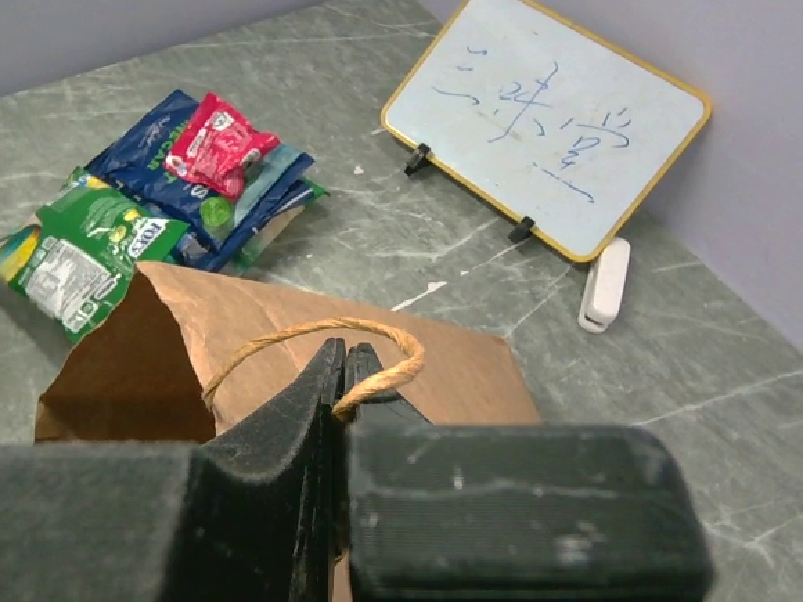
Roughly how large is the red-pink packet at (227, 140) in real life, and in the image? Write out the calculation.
Real span ≈ 7.8 cm
Opposite edges: (200, 182), (243, 117)
Span in the image = sqrt((243 - 200)^2 + (182 - 117)^2) = 78 px
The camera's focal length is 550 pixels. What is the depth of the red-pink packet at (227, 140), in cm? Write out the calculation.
Depth = focal length * real span / span in the image = 550 * 7.8 / 78 = 55.0 cm
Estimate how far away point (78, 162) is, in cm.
62.6
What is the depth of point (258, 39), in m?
0.768
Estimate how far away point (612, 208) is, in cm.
56.2
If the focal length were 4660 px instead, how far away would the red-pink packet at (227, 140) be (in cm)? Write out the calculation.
Depth = focal length * real span / span in the image = 4660 * 7.8 / 78 = 466.0 cm
